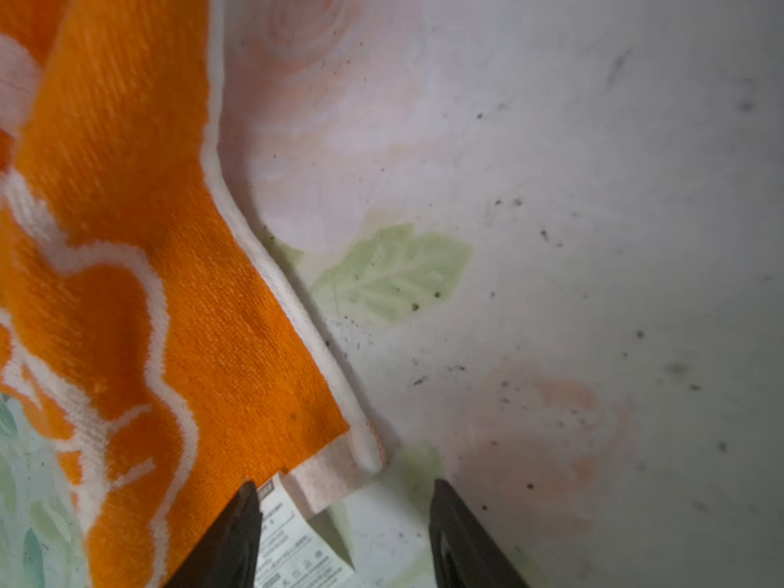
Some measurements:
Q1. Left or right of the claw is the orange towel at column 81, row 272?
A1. left

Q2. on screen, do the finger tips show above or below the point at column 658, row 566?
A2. above

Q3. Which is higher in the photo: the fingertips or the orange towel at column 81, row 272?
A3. the orange towel at column 81, row 272

